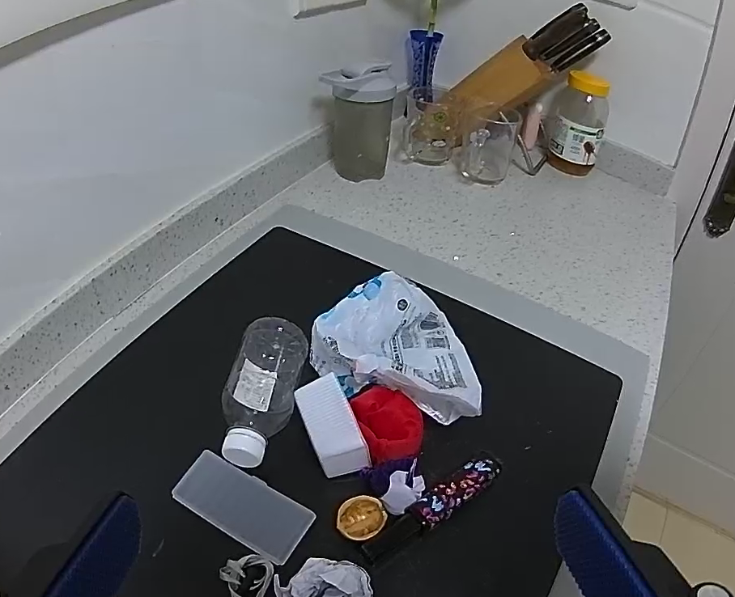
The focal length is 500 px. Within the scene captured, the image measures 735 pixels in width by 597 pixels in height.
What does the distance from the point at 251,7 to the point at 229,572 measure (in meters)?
0.571

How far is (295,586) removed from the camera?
0.895ft

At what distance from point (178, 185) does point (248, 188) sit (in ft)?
0.365

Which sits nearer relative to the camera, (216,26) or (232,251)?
(216,26)

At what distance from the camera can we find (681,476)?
109.8 cm

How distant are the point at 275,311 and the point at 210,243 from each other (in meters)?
0.153

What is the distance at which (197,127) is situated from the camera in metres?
0.514

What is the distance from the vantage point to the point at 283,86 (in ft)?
2.001

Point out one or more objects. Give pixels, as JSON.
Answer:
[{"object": "clear plastic bottle", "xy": [265, 381]}]

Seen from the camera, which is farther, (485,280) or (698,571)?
(698,571)

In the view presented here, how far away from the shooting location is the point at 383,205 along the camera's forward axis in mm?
669

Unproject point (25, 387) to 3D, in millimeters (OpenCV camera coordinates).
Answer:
(-340, 81, 405)

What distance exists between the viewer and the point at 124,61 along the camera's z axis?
0.392 m

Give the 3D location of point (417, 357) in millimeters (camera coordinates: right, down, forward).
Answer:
(43, 51, 428)

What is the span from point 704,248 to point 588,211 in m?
0.311

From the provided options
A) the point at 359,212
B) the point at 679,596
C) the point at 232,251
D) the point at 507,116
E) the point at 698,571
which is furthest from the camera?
the point at 698,571

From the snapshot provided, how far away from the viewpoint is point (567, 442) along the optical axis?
404mm

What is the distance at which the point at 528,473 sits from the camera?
0.380 meters
